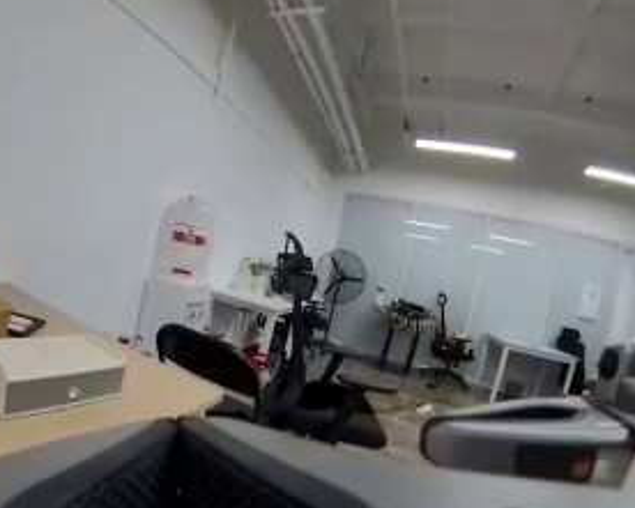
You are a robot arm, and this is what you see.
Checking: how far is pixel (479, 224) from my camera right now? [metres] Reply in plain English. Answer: The camera is separated from pixel (479, 224) by 4.949 m.
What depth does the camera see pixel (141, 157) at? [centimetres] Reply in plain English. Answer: In camera coordinates, pixel (141, 157) has a depth of 160.2 cm.
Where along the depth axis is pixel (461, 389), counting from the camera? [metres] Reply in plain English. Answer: In this image, the depth of pixel (461, 389) is roughly 4.394 m.
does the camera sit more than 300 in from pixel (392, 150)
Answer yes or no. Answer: No
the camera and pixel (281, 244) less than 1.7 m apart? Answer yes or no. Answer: No
